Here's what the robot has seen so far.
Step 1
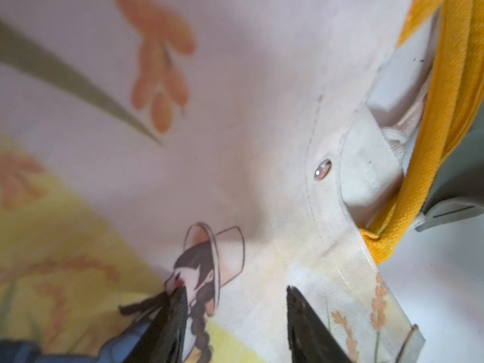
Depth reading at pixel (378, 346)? 173 millimeters.
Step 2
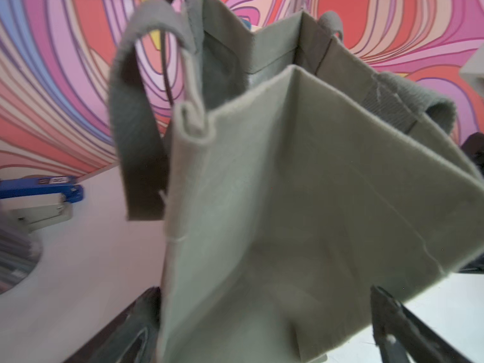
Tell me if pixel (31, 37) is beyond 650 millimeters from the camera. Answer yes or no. No.
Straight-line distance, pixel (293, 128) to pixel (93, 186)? 443 millimeters.
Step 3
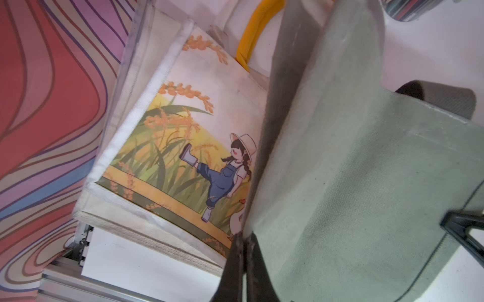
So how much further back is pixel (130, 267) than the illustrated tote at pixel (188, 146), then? 63 millimeters.
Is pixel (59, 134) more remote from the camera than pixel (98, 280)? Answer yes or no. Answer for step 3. No.
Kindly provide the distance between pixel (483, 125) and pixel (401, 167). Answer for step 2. 681 millimeters.
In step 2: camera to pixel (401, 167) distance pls 70 millimeters.
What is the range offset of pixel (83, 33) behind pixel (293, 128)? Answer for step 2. 264 millimeters.
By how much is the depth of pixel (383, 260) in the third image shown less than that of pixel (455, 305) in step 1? 151 millimeters.
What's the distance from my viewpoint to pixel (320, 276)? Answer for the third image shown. 181 millimeters.
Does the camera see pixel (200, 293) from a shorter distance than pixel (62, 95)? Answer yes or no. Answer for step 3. No.
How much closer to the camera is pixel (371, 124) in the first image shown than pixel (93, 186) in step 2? 286 millimeters.
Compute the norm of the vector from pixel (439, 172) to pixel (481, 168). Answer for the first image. 29 millimeters.
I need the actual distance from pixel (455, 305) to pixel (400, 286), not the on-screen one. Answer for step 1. 166 millimeters.
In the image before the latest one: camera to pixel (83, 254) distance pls 334 millimeters.
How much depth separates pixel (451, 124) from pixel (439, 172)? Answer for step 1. 43 millimeters.
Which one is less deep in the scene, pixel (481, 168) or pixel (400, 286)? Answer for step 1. Pixel (481, 168).
